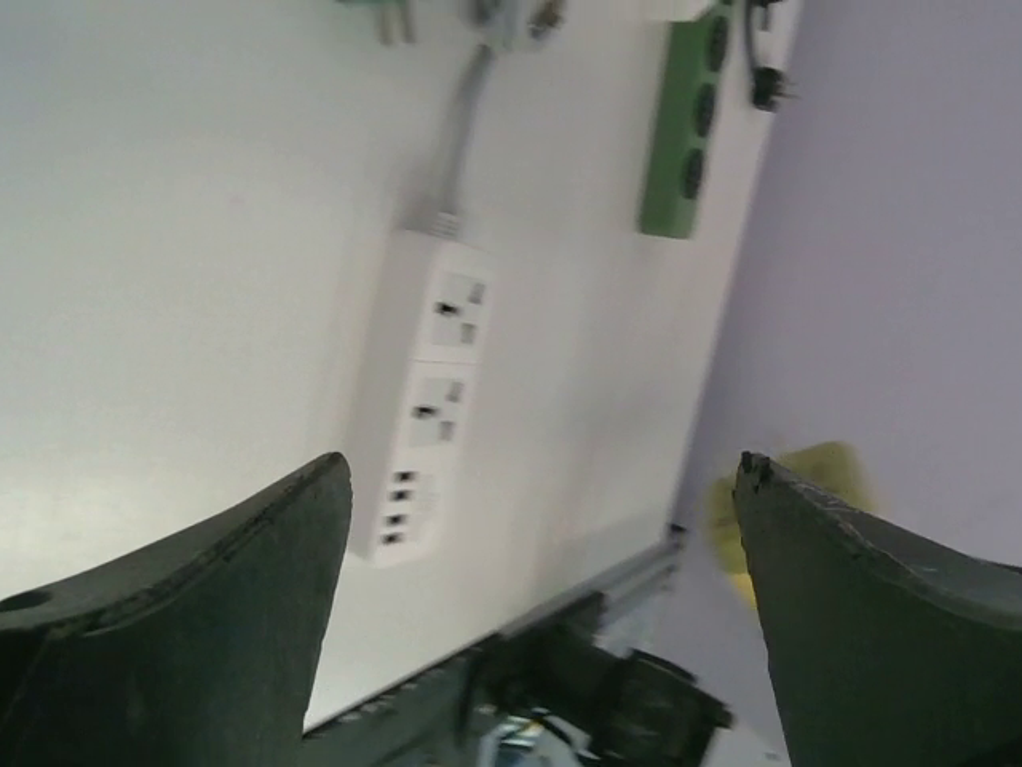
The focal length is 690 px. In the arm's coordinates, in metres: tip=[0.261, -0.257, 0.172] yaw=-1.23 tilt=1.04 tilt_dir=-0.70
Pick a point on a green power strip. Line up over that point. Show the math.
Green power strip: pixel (698, 39)
Going straight down, the gripper lands at: (147, 328)
Offset right in the image: about 0.389 m
Offset up in the image: about 0.100 m
Image right, in the arm's axes = (cos(yaw), sin(yaw)) = (cos(-1.23), sin(-1.23)) = (0.334, -0.942)
Image up, in the arm's axes = (-sin(yaw), cos(yaw)) = (0.942, 0.334)
Move = offset right * image right + offset up * image up = 0.389 * (0.334, -0.942) + 0.100 * (0.942, 0.334) = (0.224, -0.333) m
New position = tip + move = (0.261, -0.257) + (0.224, -0.333) = (0.485, -0.590) m
Length of the move = sqrt(0.224^2 + (-0.333)^2) = 0.401 m
Lined up already (within 0.02 m)? 0.401 >= 0.02, so no
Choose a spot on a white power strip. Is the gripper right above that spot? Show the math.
White power strip: pixel (430, 307)
Going straight down, the gripper lands at: (147, 328)
Offset right in the image: about 0.108 m
Offset up in the image: about -0.017 m (measured parallel to the ground, though from here the point appears above the landing spot)
Image right, in the arm's axes = (cos(yaw), sin(yaw)) = (cos(-1.23), sin(-1.23)) = (0.334, -0.942)
Image up, in the arm's axes = (-sin(yaw), cos(yaw)) = (0.942, 0.334)
Move = offset right * image right + offset up * image up = 0.108 * (0.334, -0.942) + (-0.017) * (0.942, 0.334) = (0.020, -0.107) m
New position = tip + move = (0.261, -0.257) + (0.020, -0.107) = (0.281, -0.364) m
Length of the move = sqrt(0.020^2 + (-0.107)^2) = 0.109 m
Lined up (within 0.02 m)? 0.109 >= 0.02, so no
